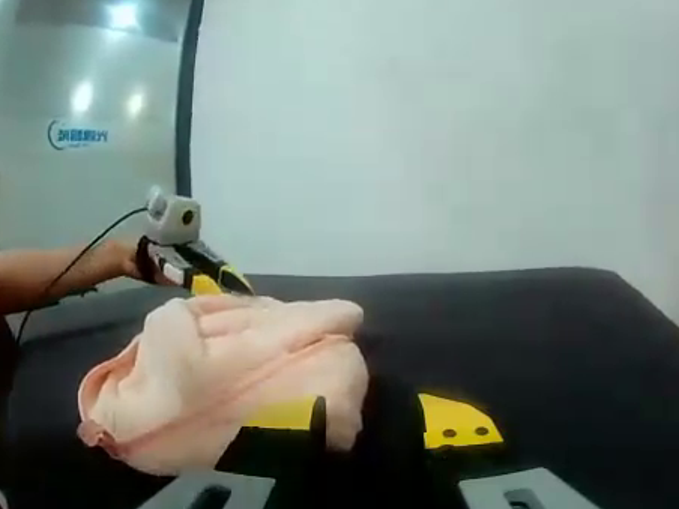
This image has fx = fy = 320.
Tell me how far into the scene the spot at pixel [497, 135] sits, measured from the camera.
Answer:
Around 0.506 metres.
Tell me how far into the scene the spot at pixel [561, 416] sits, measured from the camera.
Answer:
Around 0.119 metres.
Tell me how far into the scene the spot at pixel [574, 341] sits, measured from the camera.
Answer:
Around 0.195 metres.
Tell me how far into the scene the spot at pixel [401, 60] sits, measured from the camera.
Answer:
Around 0.592 metres.
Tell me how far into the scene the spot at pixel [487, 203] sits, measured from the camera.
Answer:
Around 0.540 metres.
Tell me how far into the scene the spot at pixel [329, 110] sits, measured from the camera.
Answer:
Around 0.715 metres.
